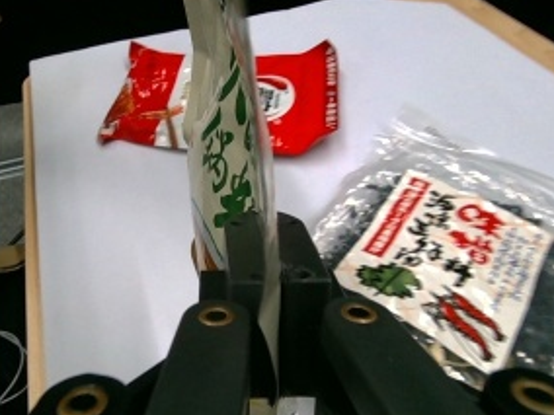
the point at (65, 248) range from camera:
298 millimetres.
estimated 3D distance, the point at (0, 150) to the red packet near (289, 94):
1253 millimetres.
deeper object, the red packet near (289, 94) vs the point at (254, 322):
The red packet near (289, 94).
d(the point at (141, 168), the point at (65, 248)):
94 millimetres.
